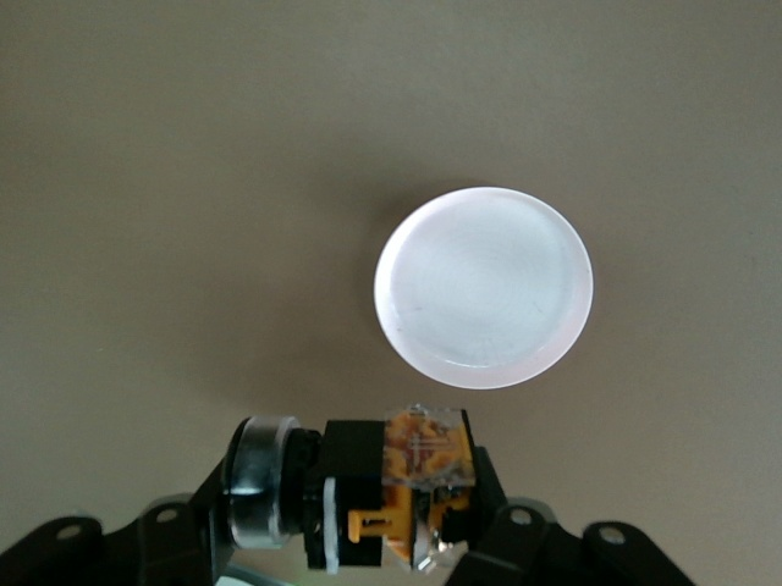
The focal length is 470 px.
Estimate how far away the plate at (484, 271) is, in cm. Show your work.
True span ~ 18.5 cm
Edges: (374, 288), (591, 288)
Apparent span = 591 - 374 = 217 px
Depth = focal length * true span / apparent span = 470 * 18.5 / 217 = 40.1 cm
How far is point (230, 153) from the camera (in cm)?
40.3
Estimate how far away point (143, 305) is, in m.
0.464
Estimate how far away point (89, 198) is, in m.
0.430
